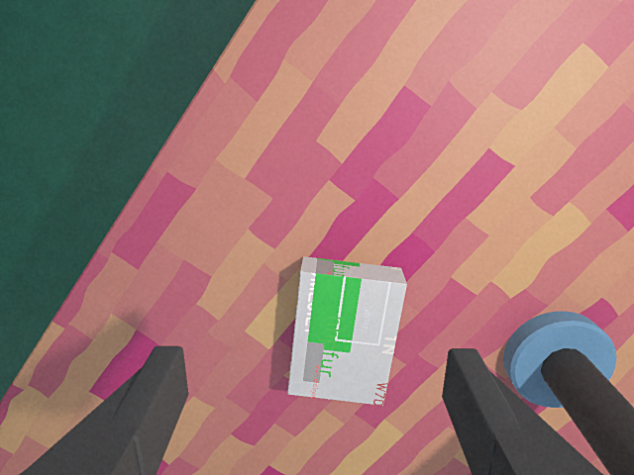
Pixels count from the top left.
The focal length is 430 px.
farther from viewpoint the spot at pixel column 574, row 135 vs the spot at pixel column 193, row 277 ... the spot at pixel column 193, row 277
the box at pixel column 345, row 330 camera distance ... 35.6 centimeters
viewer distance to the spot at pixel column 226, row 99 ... 33.3 centimeters
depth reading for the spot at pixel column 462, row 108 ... 32.8 centimeters
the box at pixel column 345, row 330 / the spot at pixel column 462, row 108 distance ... 19.8 centimeters
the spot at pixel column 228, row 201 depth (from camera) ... 36.0 centimeters
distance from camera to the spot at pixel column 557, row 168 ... 34.0 centimeters
